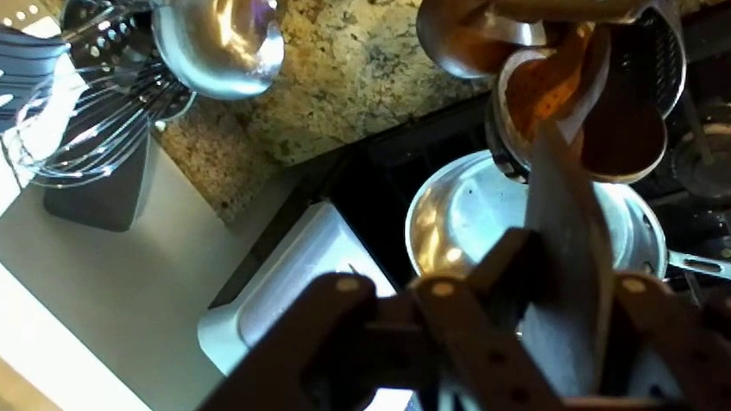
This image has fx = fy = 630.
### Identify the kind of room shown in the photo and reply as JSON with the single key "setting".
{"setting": "kitchen"}

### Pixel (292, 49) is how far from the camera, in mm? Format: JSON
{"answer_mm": 691}

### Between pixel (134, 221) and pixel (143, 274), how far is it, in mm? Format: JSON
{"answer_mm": 51}

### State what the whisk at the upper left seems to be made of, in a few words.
Shiny metal wire

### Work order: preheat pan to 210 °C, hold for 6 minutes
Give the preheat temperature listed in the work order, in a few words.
210 °C

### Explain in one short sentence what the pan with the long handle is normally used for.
It is normally used for cooking food on a stove.

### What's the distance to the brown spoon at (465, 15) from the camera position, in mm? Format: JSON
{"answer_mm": 365}

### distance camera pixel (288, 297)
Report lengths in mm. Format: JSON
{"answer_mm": 582}

